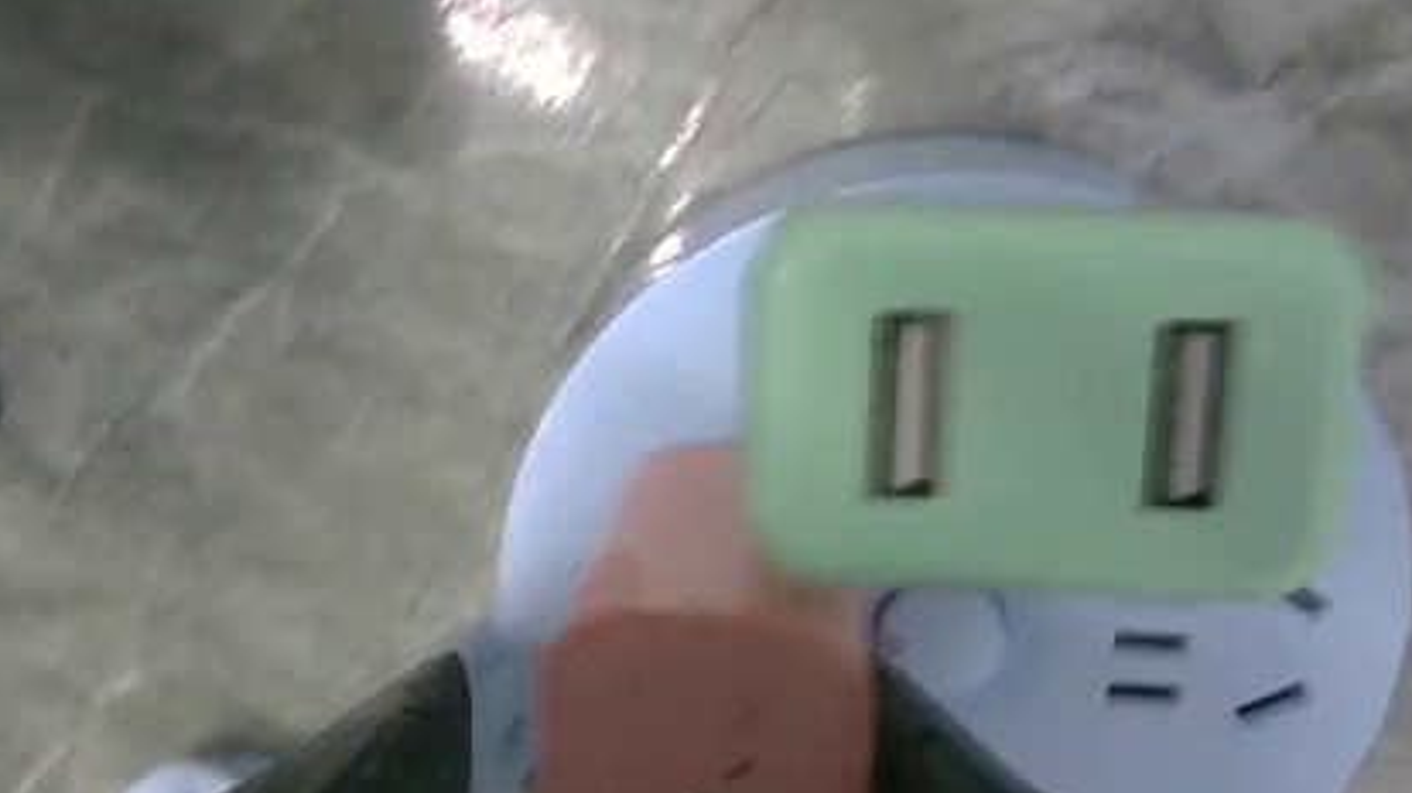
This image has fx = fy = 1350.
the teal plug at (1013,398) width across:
23 mm
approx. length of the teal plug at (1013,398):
36 mm
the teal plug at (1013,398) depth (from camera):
82 mm
